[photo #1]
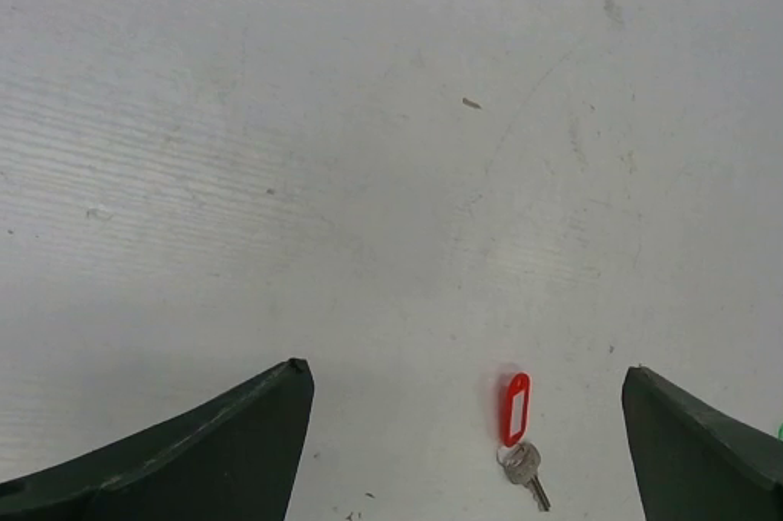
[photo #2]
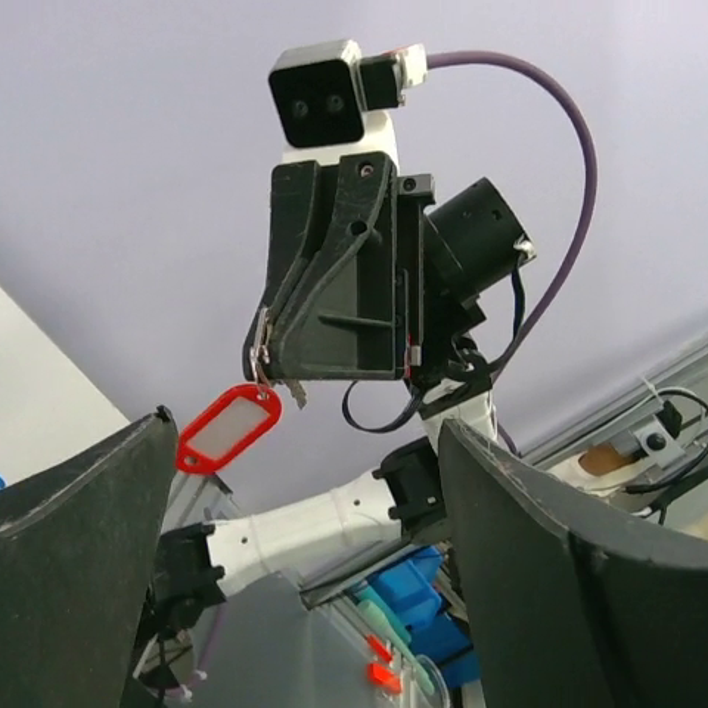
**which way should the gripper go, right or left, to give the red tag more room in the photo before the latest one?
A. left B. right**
A

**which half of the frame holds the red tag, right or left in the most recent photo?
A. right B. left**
B

